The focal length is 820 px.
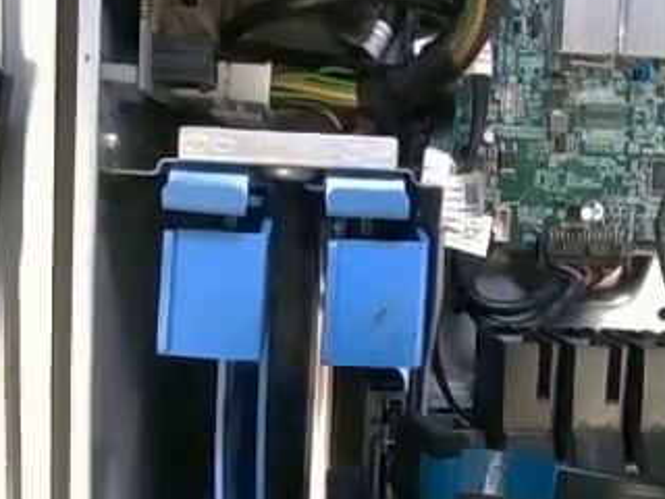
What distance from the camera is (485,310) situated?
0.971 ft

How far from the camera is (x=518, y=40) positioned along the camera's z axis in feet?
0.99

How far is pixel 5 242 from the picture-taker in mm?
320

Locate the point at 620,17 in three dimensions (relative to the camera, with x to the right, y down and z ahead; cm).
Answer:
(10.4, -8.4, 29.5)

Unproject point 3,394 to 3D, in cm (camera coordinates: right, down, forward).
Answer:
(-13.2, 5.8, 32.6)

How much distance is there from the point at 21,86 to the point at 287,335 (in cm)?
18.1

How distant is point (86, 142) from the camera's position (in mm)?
150

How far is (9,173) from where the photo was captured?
318 mm

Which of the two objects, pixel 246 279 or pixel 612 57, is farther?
pixel 612 57

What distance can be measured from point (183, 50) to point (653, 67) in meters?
0.20

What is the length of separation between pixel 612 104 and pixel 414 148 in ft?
0.30

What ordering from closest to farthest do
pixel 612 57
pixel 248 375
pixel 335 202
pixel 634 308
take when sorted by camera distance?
pixel 335 202 < pixel 248 375 < pixel 612 57 < pixel 634 308

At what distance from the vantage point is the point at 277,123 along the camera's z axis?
23.3cm

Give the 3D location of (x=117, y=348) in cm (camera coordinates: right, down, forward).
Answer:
(-4.7, 2.2, 17.9)

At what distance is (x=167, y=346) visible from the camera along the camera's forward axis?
0.548 ft

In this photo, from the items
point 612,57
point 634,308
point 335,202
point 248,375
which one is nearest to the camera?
point 335,202

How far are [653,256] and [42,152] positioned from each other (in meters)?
0.24

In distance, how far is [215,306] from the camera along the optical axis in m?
0.17

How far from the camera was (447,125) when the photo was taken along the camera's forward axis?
25.3 cm

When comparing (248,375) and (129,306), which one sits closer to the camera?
(129,306)

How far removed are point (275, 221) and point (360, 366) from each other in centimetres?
3.8

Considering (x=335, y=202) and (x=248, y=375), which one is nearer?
(x=335, y=202)
